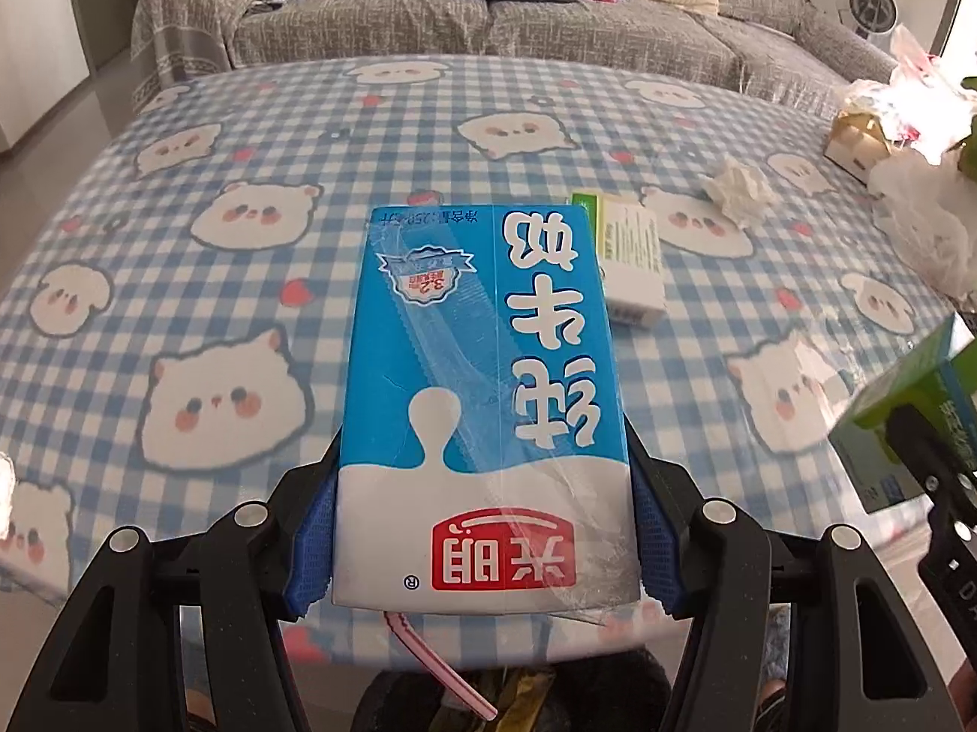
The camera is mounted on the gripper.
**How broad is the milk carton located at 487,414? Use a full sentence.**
A gripper closing on the milk carton located at 487,414 needs an opening of about 6.3 cm.

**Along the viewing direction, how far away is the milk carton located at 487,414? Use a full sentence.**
From the lens, the milk carton located at 487,414 is about 10.0 cm away.

